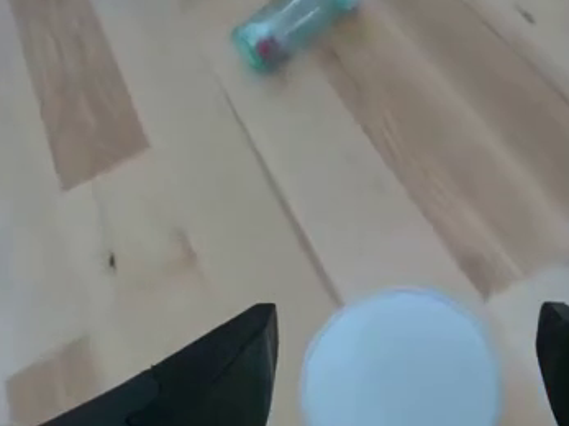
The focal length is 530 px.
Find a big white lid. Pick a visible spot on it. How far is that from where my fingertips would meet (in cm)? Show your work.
Where the fingertips would meet: pixel (413, 326), depth ≈ 10.9 cm
Big white lid: pixel (400, 389), depth ≈ 11.9 cm
Ahead = object depth − fingertip depth = 11.9 − 10.9 = 1.0 cm
Right of the fingertips ≈ -0.2 cm
Down from the fingertips ≈ 1.6 cm
Total distance = √(ahead² + right² + down²) = √(1.0² + (-0.2)² + 1.6²) = 1.9 cm
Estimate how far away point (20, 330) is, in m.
0.225
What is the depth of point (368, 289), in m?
0.203
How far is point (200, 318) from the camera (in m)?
0.211
